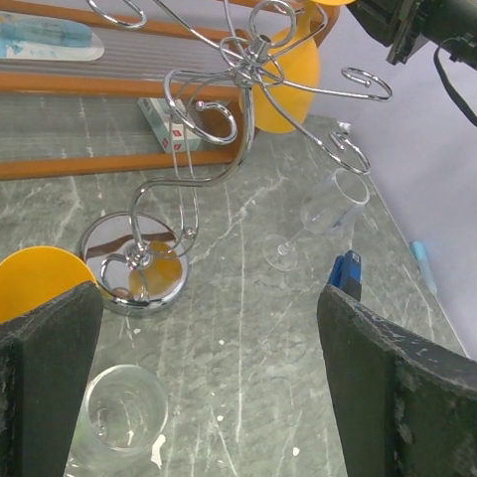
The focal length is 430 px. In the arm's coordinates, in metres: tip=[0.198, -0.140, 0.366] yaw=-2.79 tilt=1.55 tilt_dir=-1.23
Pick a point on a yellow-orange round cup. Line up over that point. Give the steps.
Yellow-orange round cup: at (42, 270)
Spot straight below the gripper: (48, 463)
Gap right in the image ≈ -0.056 m
Gap up in the image ≈ 0.117 m
Image right, in the arm's axes = (cos(yaw), sin(yaw)) = (cos(-2.79), sin(-2.79)) = (-0.939, -0.344)
Image up, in the arm's axes = (-sin(yaw), cos(yaw)) = (0.344, -0.939)
Move = gap right × image right + gap up × image up = -0.056 × (-0.939, -0.344) + 0.117 × (0.344, -0.939) = (0.093, -0.091) m
New position = tip + move = (0.198, -0.140) + (0.093, -0.091) = (0.291, -0.231) m
Length of the move = √(0.093² + (-0.091)²) = 0.130 m
Lined up already (within 0.02 m)? 0.130 ≥ 0.02, so no
